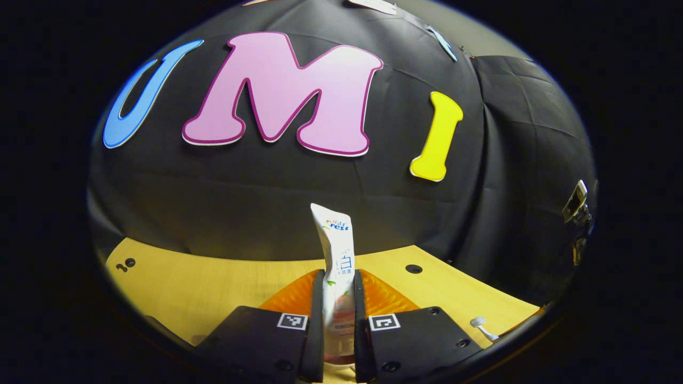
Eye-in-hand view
Q: Is point (x=310, y=255) or is the white toothpaste tube @ (x=336, y=250) the farther one from the camera?
A: point (x=310, y=255)
Q: Is point (x=360, y=285) or is point (x=378, y=92) the farther one from the camera?
A: point (x=378, y=92)
Q: I'd like the distance from the camera to point (x=388, y=80). Measure in centimetres. No need to be exact. Number only.
A: 29
